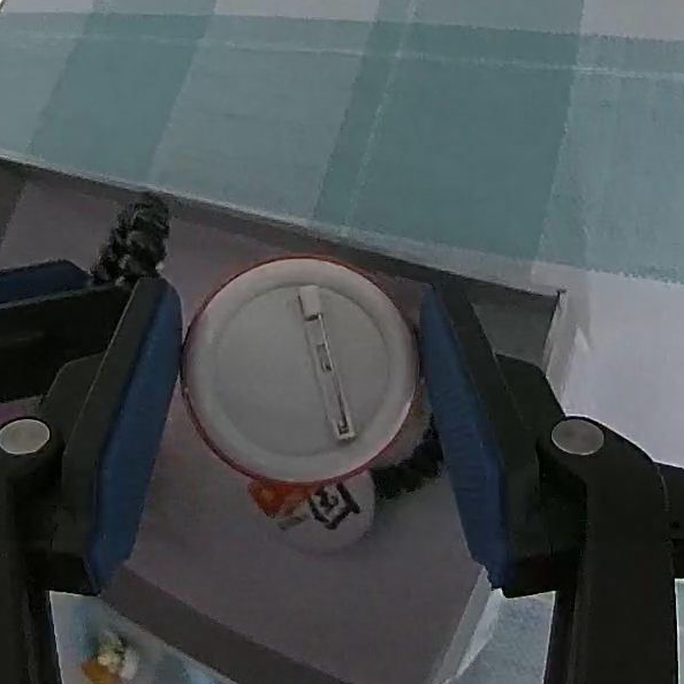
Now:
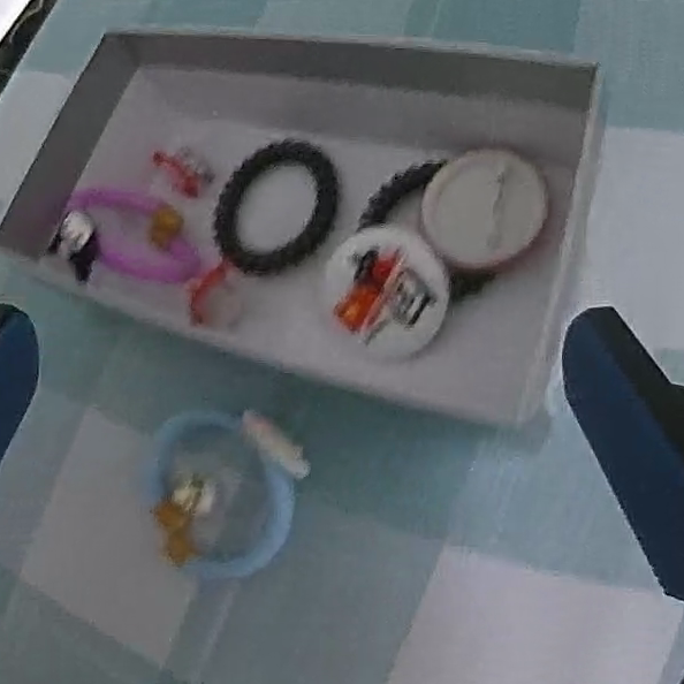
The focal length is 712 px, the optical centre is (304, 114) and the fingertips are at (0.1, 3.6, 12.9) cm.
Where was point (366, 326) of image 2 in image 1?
[283, 514]
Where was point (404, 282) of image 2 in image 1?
[323, 487]
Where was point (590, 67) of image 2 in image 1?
[553, 288]
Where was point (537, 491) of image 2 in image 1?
out of view
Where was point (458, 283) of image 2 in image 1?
[388, 482]
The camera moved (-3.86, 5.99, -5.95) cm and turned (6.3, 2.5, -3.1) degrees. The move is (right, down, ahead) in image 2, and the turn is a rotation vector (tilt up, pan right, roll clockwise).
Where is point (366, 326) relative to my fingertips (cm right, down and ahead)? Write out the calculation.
Match in image 1: (283, 514)
Lens distortion: too large to triangulate
Estimated depth ≈ 21.5 cm
Right of the camera ≈ 2.0 cm
Down from the camera ≈ 6.6 cm
Offset = (right, down, depth) − fingertips = (2.0, 6.6, 21.5) − (0.1, 3.6, 12.9) = (1.9, 3.0, 8.6) cm
Between the fingers? no
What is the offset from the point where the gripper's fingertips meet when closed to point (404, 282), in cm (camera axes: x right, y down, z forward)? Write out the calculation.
Match in image 1: (323, 487)
Lens distortion: too large to triangulate
Estimated depth ≈ 21.3 cm
Right of the camera ≈ 3.1 cm
Down from the camera ≈ 5.2 cm
Offset = (right, down, depth) − fingertips = (3.1, 5.2, 21.3) − (0.1, 3.6, 12.9) = (3.0, 1.6, 8.4) cm
Between the fingers? no
